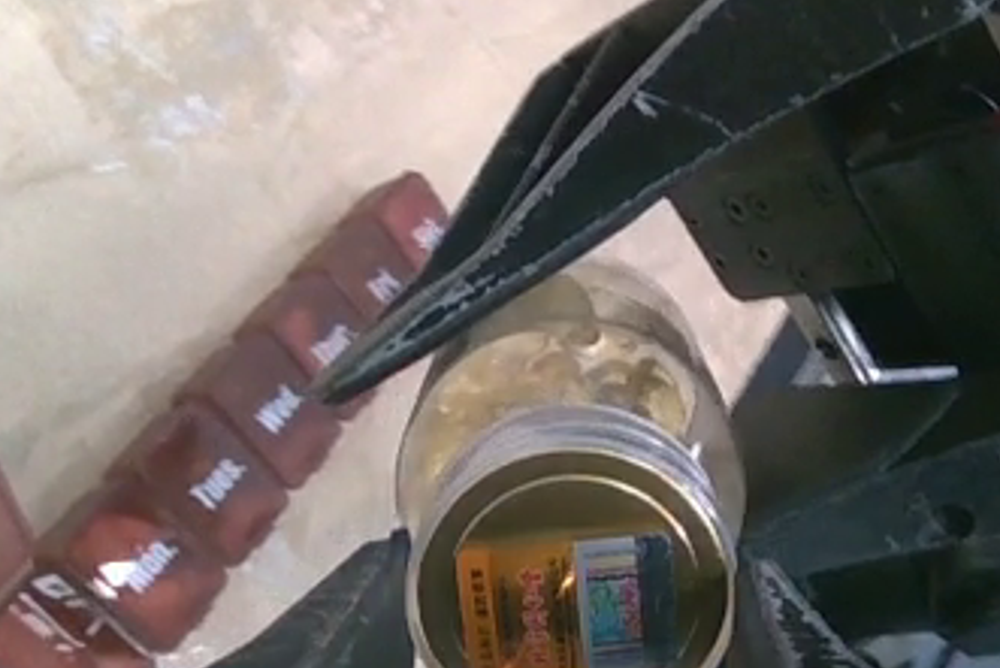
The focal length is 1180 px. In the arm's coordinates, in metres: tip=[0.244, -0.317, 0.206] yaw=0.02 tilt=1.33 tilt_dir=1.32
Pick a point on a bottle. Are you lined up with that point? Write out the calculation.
Bottle: at (569, 466)
Going straight down, the gripper lands at: (567, 572)
Gap right in the image ≈ -0.013 m
Gap up in the image ≈ 0.008 m
Image right, in the arm's axes = (cos(yaw), sin(yaw)) = (cos(0.02), sin(0.02)) = (1.000, 0.020)
Image up, in the arm's axes = (-sin(yaw), cos(yaw)) = (-0.020, 1.000)
Move = gap right × image right + gap up × image up = -0.013 × (1.000, 0.020) + 0.008 × (-0.020, 1.000) = (-0.013, 0.008) m
Goal = tip + move = (0.244, -0.317) + (-0.013, 0.008) = (0.231, -0.309) m
Length of the move = √((-0.013)² + 0.008²) = 0.015 m
Lined up (within 0.02 m)? 0.015 < 0.02, so yes
